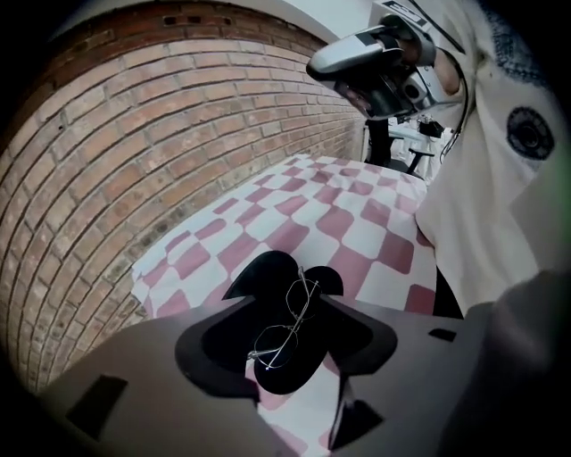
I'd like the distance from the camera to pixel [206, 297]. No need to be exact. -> Around 20 centimeters
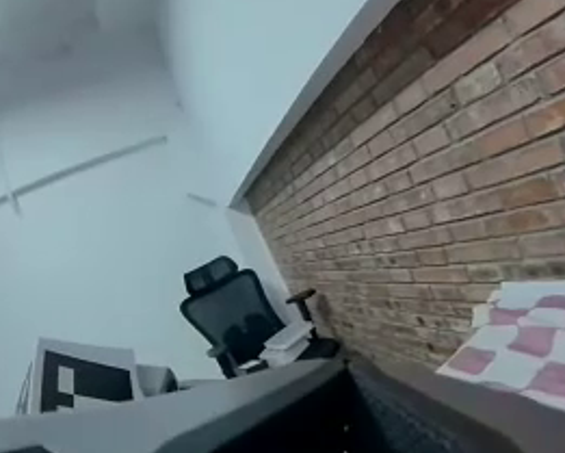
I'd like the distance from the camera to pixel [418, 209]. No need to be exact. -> Around 83 centimeters
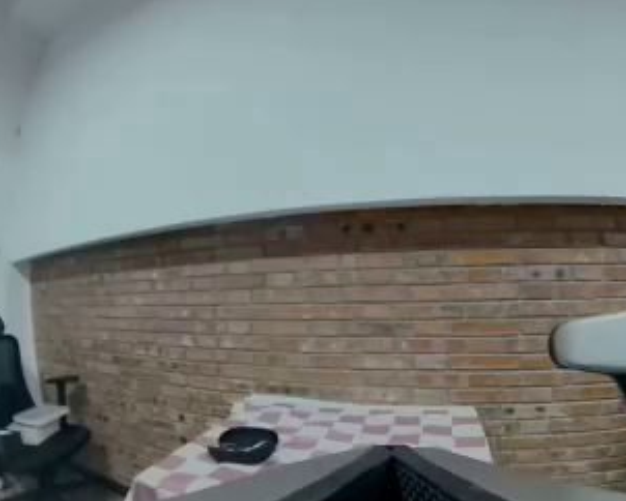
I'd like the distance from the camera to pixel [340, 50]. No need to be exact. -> Around 103 centimeters
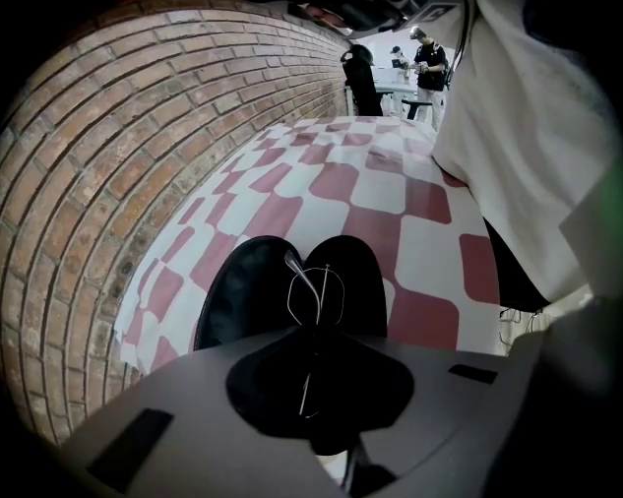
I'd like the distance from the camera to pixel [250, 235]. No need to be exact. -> Around 20 centimeters
